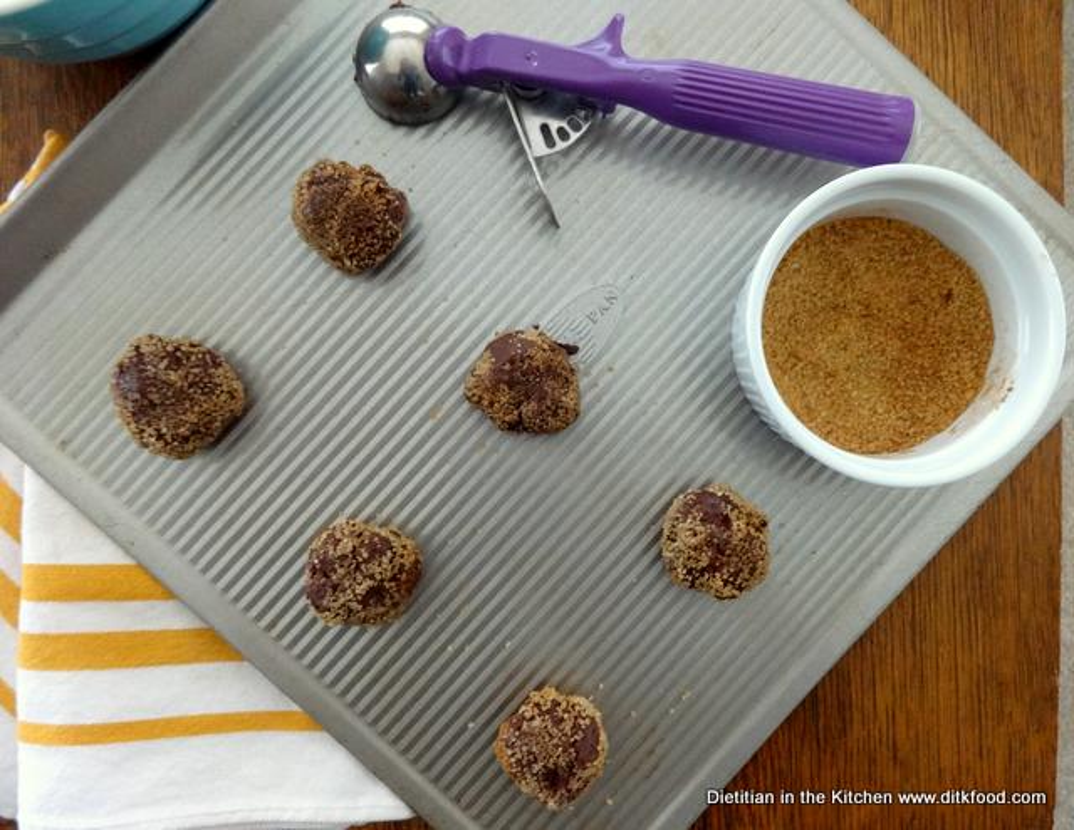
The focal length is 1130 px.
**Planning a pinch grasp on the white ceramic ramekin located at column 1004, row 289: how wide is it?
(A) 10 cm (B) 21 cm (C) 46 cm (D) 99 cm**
(A)

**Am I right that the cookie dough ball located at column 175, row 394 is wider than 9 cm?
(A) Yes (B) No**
(B)

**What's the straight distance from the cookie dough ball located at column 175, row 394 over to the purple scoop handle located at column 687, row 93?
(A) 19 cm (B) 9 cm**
(A)

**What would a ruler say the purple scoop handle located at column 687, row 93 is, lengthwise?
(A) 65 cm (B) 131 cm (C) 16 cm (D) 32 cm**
(C)

